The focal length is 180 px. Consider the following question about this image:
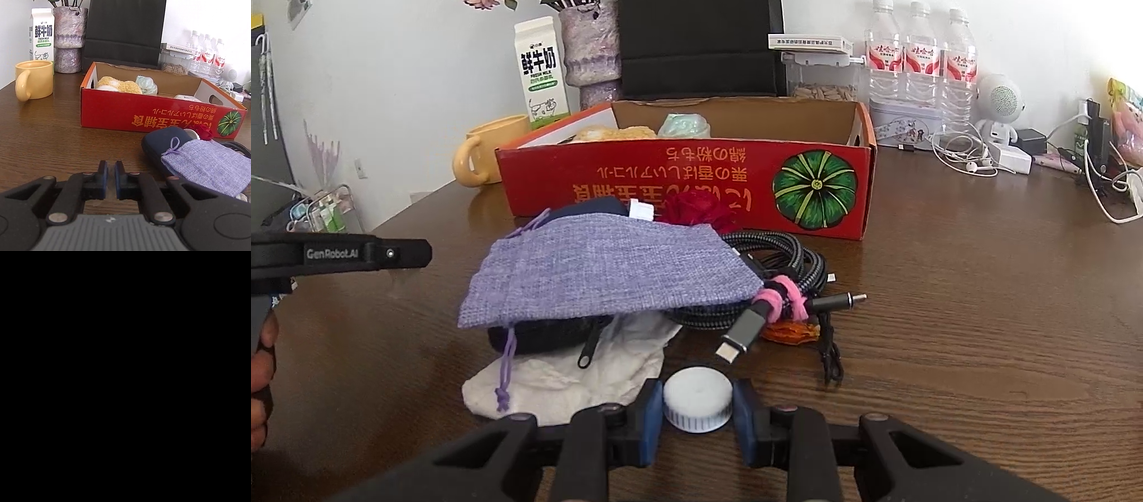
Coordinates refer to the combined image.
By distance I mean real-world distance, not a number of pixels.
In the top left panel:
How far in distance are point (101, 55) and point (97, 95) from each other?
36.0 centimetres

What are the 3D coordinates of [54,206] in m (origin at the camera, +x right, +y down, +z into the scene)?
(-0.028, 0.033, 0.063)

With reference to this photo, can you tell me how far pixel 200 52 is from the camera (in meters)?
0.641

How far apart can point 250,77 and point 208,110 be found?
70.4 centimetres

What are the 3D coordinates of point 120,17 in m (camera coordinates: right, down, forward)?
(-0.009, -0.355, 0.516)

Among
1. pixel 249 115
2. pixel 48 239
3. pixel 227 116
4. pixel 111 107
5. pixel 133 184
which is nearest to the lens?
pixel 48 239

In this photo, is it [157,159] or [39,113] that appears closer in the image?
[157,159]

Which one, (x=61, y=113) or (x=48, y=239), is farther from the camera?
(x=61, y=113)

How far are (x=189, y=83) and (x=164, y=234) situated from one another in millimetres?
517

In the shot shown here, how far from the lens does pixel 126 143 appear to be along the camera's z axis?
0.281 meters

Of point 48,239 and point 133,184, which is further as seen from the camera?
point 133,184

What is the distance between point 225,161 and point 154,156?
0.321 feet

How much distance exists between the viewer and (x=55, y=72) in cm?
59.5

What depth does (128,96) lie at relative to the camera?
27.6 cm

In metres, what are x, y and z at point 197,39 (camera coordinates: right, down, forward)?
(0.302, -0.345, 0.632)

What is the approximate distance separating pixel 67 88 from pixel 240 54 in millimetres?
789

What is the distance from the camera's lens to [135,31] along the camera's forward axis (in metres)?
0.538

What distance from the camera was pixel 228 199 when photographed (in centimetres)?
6.6

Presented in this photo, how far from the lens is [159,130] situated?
0.258m

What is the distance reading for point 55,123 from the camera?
301 millimetres

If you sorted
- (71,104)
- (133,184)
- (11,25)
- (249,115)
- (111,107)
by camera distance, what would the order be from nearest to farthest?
(133,184), (111,107), (71,104), (249,115), (11,25)

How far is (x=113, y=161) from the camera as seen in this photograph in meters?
0.239

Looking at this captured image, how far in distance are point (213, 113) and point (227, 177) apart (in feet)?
0.524
